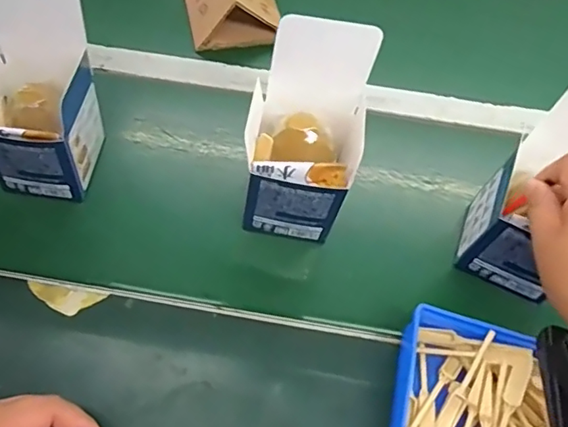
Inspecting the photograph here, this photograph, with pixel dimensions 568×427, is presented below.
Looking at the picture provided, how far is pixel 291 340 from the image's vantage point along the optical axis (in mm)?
451

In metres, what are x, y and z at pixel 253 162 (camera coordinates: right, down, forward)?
(-0.026, -0.042, 0.424)

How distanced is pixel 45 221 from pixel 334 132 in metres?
0.285

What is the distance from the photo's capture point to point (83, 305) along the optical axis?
43.5cm

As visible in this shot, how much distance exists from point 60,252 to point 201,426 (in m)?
0.213

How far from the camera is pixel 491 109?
2.008 ft

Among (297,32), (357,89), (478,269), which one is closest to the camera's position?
(297,32)

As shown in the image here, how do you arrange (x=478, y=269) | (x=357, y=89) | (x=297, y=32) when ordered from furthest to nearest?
(x=478, y=269), (x=357, y=89), (x=297, y=32)

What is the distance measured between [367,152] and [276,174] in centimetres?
28.2

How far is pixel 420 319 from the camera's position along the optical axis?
43.3 cm

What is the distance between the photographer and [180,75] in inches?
22.91

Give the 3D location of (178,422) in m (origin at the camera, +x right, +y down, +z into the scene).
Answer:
(-0.083, 0.158, 0.404)

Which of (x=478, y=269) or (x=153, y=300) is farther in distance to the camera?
(x=478, y=269)

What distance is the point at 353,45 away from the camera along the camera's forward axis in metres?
0.405

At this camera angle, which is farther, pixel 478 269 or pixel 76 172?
pixel 478 269

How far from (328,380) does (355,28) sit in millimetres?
279

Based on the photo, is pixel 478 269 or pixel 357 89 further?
pixel 478 269

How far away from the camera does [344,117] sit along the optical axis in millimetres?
465

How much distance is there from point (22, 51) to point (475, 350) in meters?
0.460

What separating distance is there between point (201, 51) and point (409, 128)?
0.276m

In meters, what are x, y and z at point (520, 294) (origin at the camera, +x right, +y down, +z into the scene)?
(0.212, 0.071, 0.509)

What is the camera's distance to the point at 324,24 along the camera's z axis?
0.393 meters

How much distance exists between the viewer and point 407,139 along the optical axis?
68.2cm
